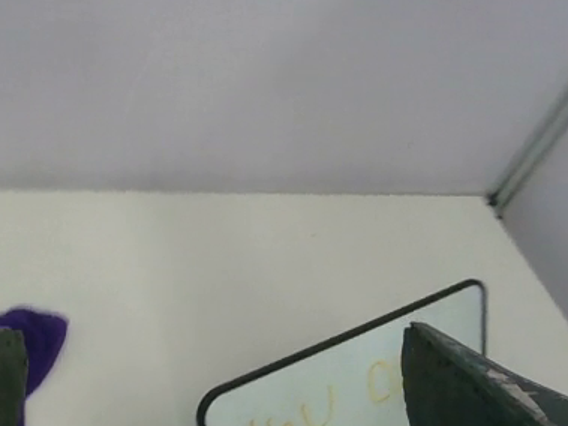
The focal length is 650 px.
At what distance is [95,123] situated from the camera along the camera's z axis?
0.75 meters

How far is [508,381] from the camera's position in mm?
107

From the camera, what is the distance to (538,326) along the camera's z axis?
87.8 centimetres

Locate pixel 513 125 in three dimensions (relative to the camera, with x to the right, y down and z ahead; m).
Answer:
(0.331, -0.126, 0.994)

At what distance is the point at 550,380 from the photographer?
0.81 meters

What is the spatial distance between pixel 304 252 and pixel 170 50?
0.995ft

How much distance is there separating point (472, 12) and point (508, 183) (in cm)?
34.8

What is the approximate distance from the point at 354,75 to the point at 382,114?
87 millimetres

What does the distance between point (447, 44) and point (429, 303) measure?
1.362 feet

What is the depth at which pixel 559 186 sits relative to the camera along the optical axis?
101.1cm

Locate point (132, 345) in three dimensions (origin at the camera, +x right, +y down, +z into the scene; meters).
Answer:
(-0.159, 0.139, 0.658)

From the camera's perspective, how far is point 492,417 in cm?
10.0

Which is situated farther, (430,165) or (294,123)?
(430,165)

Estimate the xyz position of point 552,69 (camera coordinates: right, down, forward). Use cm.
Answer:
(36.2, -19.3, 93.7)

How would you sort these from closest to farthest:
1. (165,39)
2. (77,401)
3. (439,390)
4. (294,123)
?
1. (439,390)
2. (77,401)
3. (165,39)
4. (294,123)

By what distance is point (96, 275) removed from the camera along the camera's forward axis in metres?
0.71

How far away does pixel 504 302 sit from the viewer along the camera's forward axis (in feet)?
2.93

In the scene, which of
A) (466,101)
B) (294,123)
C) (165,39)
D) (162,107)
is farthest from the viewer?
(466,101)

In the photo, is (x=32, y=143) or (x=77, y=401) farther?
(x=32, y=143)

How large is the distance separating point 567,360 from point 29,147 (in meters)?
0.72

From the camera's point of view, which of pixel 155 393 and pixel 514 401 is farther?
pixel 155 393

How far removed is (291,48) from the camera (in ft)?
2.52

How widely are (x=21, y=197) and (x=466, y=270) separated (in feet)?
1.96
